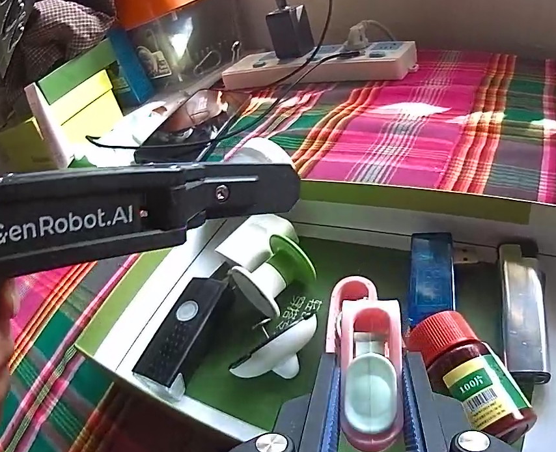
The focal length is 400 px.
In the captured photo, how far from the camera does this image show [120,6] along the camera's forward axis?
21.81 inches

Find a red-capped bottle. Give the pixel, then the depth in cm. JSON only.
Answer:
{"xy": [472, 382], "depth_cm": 11.8}

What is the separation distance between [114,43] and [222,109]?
322 mm

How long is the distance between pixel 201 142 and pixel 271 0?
1.293ft

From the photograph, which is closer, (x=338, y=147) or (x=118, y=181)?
(x=118, y=181)

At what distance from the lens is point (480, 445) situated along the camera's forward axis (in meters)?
0.064

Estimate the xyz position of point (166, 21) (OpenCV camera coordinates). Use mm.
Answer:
(-196, -332, 579)

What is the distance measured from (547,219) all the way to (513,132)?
0.470 ft

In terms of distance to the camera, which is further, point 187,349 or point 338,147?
point 338,147

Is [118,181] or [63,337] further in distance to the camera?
[63,337]

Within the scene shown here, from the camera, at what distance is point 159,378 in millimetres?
175

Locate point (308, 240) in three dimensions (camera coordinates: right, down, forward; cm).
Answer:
(1.9, 0.9, 24.9)

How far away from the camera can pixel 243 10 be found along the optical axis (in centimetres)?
67.3

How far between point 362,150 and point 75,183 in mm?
268

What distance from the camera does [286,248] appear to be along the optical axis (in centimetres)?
20.7

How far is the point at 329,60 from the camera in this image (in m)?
0.447

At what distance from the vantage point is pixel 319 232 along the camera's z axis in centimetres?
25.0

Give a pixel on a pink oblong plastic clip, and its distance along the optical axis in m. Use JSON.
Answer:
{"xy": [370, 382], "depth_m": 0.096}

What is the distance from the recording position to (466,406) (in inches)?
4.49
